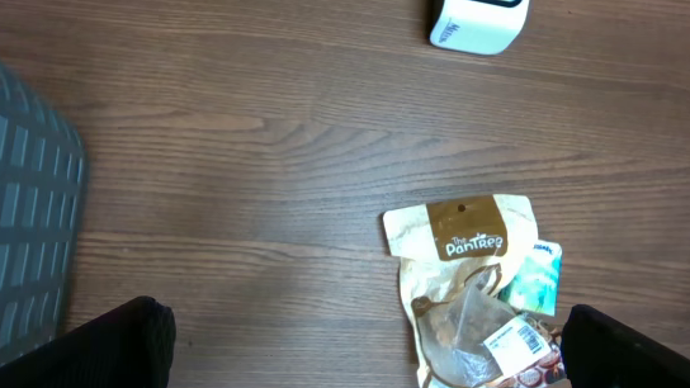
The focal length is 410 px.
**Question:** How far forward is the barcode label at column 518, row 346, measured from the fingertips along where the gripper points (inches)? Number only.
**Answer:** 8

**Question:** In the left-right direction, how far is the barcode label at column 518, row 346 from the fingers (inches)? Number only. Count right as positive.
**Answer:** 6

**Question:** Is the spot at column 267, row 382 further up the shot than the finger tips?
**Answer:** no

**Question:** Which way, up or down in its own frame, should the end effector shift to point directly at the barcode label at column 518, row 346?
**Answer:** down

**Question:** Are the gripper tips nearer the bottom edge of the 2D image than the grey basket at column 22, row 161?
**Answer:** yes

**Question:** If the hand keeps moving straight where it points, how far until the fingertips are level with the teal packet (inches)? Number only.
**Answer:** 10

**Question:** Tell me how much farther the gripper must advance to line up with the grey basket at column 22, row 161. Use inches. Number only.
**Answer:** 6

